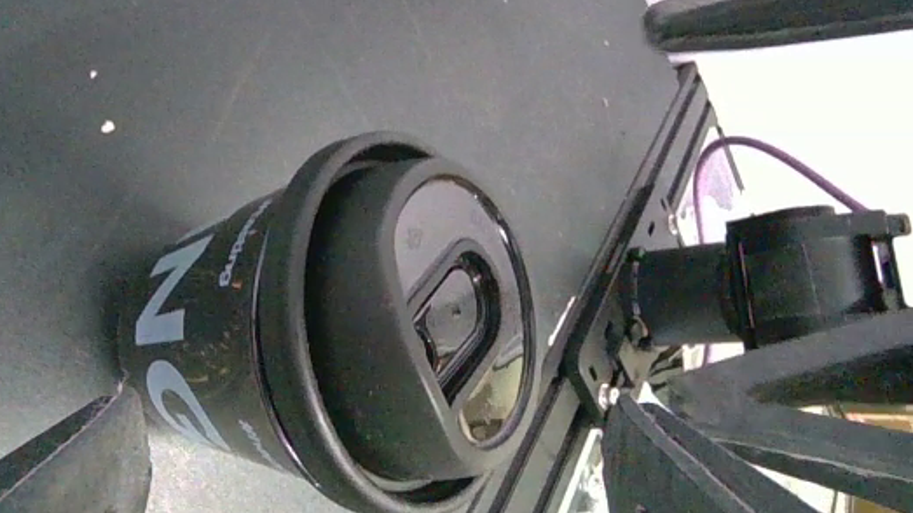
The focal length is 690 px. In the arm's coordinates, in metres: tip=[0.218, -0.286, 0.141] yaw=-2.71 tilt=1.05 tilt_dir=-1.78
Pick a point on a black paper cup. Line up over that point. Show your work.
Black paper cup: pixel (323, 335)
Where the gripper would land: (25, 428)
Gap right in the picture ≈ 0.017 m
Gap up in the picture ≈ 0.018 m
Picture right, in the arm's axes = (cos(yaw), sin(yaw)) = (cos(-2.71), sin(-2.71)) = (-0.908, -0.418)
Picture up, in the arm's axes = (-sin(yaw), cos(yaw)) = (0.418, -0.908)
Move = gap right × picture right + gap up × picture up = 0.017 × (-0.908, -0.418) + 0.018 × (0.418, -0.908) = (-0.008, -0.023) m
New position = tip + move = (0.218, -0.286) + (-0.008, -0.023) = (0.210, -0.309) m
Distance to move = √((-0.008)² + (-0.023)²) = 0.024 m
Lined up already (within 0.02 m)? 0.024 ≥ 0.02, so no
